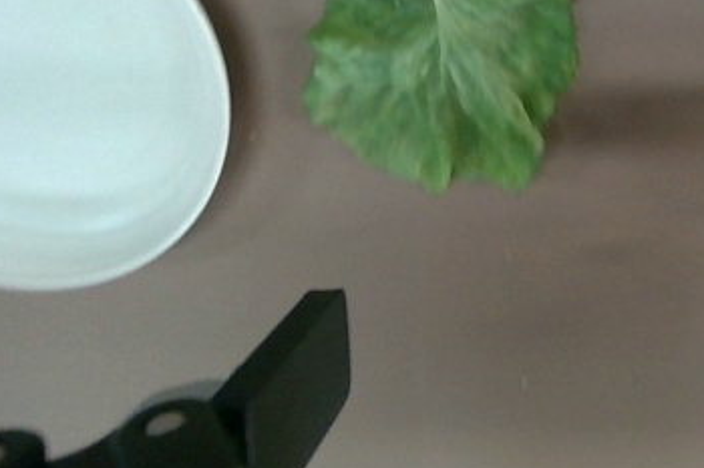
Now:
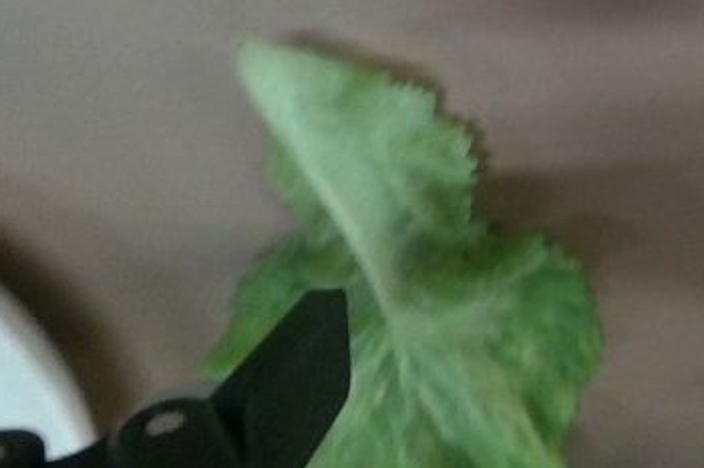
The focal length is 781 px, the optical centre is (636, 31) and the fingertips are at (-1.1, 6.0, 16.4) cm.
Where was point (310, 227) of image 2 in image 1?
out of view
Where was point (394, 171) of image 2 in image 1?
out of view
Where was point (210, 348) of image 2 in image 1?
[307, 31]
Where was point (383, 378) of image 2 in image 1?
[428, 58]
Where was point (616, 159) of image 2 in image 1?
out of view
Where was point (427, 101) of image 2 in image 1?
out of view
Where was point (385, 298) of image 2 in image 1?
[437, 0]
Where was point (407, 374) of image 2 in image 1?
[445, 57]
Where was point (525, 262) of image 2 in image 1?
out of view
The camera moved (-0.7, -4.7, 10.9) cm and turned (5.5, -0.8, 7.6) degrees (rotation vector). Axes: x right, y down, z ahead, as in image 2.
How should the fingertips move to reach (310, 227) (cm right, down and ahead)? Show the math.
Same point in image 1: out of view, so can't triangulate
Estimated depth ≈ 22.9 cm
Right of the camera = (x − centre x) × depth ÷ focal length = (310 − 636) × 22.9 ÷ 781 = -9.6 cm
Down from the camera = (y − centre y) × depth ÷ focal length = (227 − 31) × 22.9 ÷ 781 = 5.7 cm
Offset = (right, down, depth) − fingertips = (-9.6, 5.7, 22.9) − (-1.1, 6.0, 16.4) = (-8.5, -0.3, 6.5) cm
Between the fingers? no
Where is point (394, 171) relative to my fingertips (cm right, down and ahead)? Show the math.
Same point in image 1: out of view, so can't triangulate
Estimated depth ≈ 21.5 cm
Right of the camera = (x − centre x) × depth ÷ focal length = (394 − 636) × 21.5 ÷ 781 = -6.7 cm
Down from the camera = (y − centre y) × depth ÷ focal length = (171 − 31) × 21.5 ÷ 781 = 3.9 cm
Offset = (right, down, depth) − fingertips = (-6.7, 3.9, 21.5) − (-1.1, 6.0, 16.4) = (-5.6, -2.1, 5.1) cm
Between the fingers? no
